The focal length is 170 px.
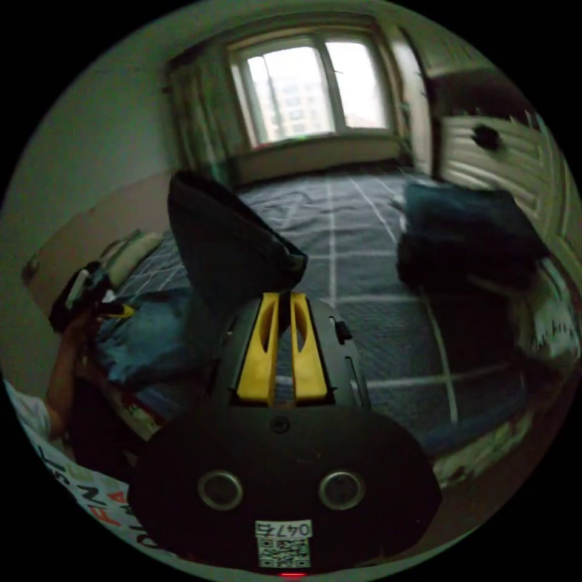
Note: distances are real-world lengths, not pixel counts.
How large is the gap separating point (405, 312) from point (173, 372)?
0.570 m

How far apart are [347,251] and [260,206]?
3.031 feet

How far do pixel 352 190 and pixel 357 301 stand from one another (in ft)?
3.729

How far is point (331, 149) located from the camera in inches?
66.40

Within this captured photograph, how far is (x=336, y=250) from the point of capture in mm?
582

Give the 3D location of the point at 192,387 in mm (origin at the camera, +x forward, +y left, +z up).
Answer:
(307, 223, -201)

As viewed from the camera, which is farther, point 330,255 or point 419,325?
point 330,255

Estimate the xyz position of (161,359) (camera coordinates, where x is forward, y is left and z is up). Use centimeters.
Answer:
(34.5, 33.9, -16.3)

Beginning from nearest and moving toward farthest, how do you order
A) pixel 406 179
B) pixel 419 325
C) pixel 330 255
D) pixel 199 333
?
1. pixel 419 325
2. pixel 199 333
3. pixel 330 255
4. pixel 406 179

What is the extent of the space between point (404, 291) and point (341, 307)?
0.577 ft

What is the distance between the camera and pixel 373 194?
3.185ft

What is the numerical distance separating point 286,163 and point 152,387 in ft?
8.476

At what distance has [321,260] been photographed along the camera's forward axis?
0.555 meters

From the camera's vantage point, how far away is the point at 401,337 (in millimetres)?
309

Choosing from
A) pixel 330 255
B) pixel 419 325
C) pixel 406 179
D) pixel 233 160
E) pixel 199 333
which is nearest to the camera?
pixel 419 325

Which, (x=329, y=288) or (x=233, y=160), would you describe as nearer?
(x=329, y=288)

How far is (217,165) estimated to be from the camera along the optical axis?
1.779 m

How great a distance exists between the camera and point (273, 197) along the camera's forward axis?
1326mm

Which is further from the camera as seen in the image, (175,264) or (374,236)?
(175,264)

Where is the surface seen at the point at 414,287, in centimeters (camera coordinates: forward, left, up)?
(38.9, -32.4, 2.3)

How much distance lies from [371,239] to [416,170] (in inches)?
69.66

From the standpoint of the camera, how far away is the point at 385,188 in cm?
104.3

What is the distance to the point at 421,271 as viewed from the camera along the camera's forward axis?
14.85 inches
